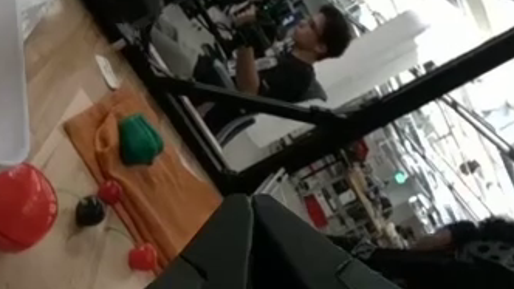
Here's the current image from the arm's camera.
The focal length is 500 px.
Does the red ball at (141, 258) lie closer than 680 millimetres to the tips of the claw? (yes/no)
yes

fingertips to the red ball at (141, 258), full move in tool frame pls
left by 76 millimetres, down by 208 millimetres, forward by 293 millimetres

